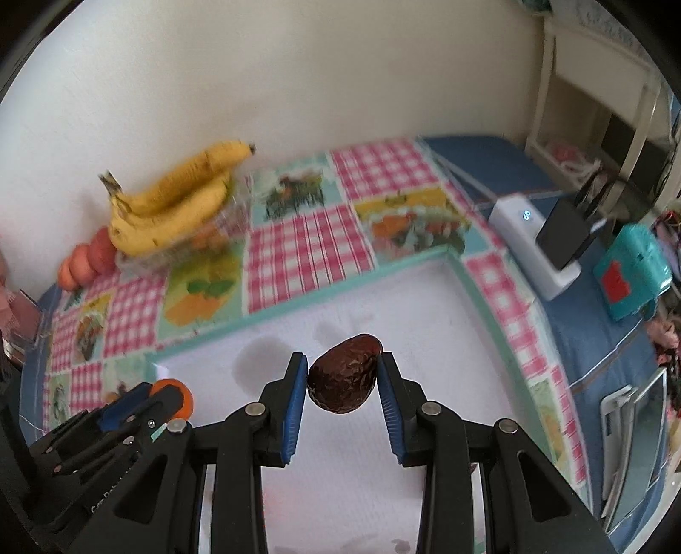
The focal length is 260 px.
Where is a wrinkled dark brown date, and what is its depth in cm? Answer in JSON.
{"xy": [341, 379], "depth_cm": 10.9}
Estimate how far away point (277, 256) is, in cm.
25.9
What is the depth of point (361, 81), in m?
0.269
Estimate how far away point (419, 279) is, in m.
0.214
